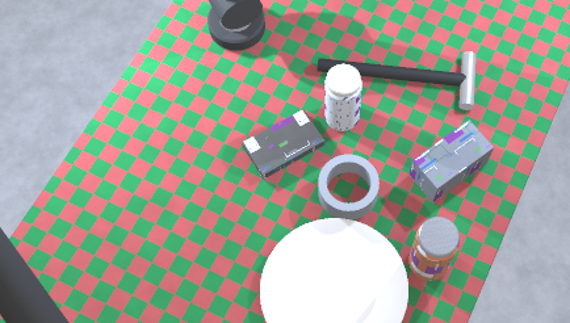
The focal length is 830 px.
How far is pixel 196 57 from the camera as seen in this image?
1.58 metres

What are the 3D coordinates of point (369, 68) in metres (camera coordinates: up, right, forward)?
(0.171, 0.157, 1.531)

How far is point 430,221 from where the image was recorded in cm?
128.7

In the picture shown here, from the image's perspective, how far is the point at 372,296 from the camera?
4.549 feet

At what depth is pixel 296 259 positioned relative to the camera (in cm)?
141.4

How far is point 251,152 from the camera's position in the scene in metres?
1.48

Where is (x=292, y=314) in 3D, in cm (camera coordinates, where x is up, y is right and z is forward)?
(-25.1, 1.3, 137.9)

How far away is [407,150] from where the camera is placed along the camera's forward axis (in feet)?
4.89

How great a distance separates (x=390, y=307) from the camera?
1369 millimetres

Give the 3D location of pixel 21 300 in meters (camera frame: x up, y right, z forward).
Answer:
(-0.157, -0.297, 0.991)

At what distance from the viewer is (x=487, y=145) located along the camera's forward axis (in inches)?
55.57

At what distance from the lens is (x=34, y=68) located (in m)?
2.58
